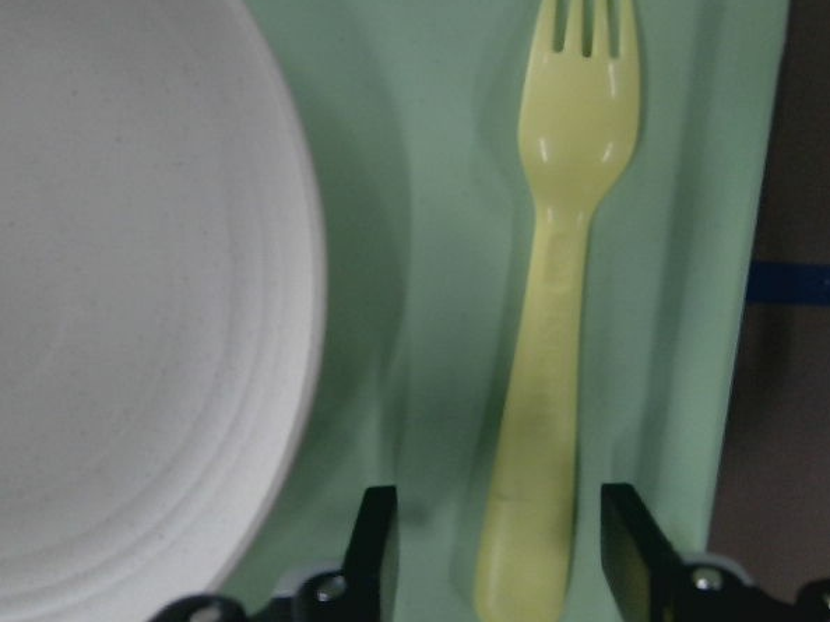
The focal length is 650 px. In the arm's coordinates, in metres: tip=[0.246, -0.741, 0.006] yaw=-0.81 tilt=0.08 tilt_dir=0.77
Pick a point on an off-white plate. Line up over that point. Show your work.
Off-white plate: pixel (162, 229)
Spot straight below the gripper: (498, 522)
Offset right in the picture ≈ -0.080 m
Offset up in the picture ≈ 0.074 m
Picture right, in the arm's axes = (cos(yaw), sin(yaw)) = (cos(-0.81), sin(-0.81)) = (0.689, -0.724)
Picture up, in the arm's axes = (-sin(yaw), cos(yaw)) = (0.724, 0.689)
Move = offset right × picture right + offset up × picture up = -0.080 × (0.689, -0.724) + 0.074 × (0.724, 0.689) = (-0.002, 0.109) m
New position = tip + move = (0.246, -0.741) + (-0.002, 0.109) = (0.244, -0.632) m
Length of the move = √((-0.002)² + 0.109²) = 0.109 m
Lined up before moving (within 0.02 m)? 0.109 ≥ 0.02, so no
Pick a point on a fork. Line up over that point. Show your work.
Fork: pixel (579, 122)
Spot straight below the gripper: (498, 522)
Offset right in the picture ≈ 0.020 m
Offset up in the picture ≈ 0.096 m
Picture right, in the arm's axes = (cos(yaw), sin(yaw)) = (cos(-0.81), sin(-0.81)) = (0.689, -0.724)
Picture up, in the arm's axes = (-sin(yaw), cos(yaw)) = (0.724, 0.689)
Move = offset right × picture right + offset up × picture up = 0.020 × (0.689, -0.724) + 0.096 × (0.724, 0.689) = (0.083, 0.052) m
New position = tip + move = (0.246, -0.741) + (0.083, 0.052) = (0.329, -0.689) m
Length of the move = √(0.083² + 0.052²) = 0.098 m
Lined up before moving (within 0.02 m)? 0.098 ≥ 0.02, so no
